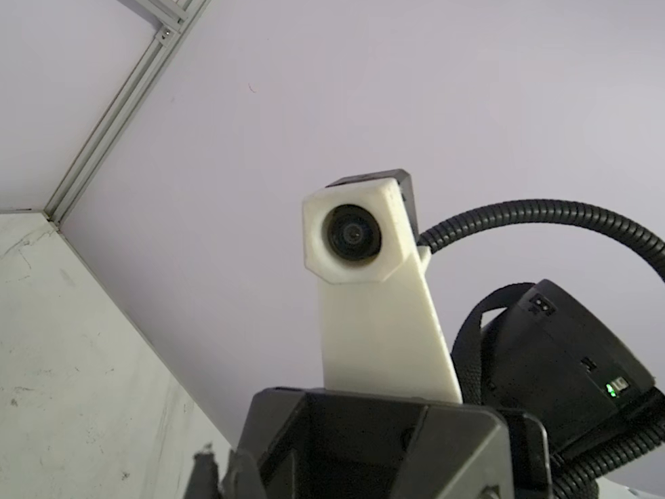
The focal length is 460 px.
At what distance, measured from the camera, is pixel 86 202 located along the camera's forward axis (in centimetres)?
74.7

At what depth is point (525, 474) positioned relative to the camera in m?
0.164

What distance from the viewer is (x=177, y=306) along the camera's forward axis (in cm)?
74.4

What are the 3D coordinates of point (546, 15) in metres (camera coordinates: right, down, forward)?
(0.259, -0.278, 0.639)

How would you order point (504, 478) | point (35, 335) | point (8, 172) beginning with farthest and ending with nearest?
1. point (8, 172)
2. point (35, 335)
3. point (504, 478)

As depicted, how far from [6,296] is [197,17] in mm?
484

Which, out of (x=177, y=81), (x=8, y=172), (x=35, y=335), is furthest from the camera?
(x=177, y=81)

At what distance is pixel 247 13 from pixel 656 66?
52.2 cm

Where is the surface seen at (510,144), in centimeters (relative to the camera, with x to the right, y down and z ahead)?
(22.2, -13.1, 66.2)

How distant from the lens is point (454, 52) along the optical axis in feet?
2.150

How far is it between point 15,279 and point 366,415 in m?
0.585

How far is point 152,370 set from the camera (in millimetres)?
648

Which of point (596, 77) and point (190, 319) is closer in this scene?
point (596, 77)

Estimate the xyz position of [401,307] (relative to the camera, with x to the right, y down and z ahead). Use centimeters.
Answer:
(2.1, 1.8, 16.6)

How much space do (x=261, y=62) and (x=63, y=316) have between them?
458mm

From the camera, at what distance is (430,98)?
666 millimetres

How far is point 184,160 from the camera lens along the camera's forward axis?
71.6 centimetres

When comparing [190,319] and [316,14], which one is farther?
[190,319]

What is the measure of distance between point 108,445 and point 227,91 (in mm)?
498

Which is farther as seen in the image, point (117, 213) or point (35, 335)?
point (117, 213)

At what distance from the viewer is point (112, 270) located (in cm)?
75.1

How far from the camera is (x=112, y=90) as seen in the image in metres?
0.679

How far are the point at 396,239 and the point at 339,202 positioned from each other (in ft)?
0.074
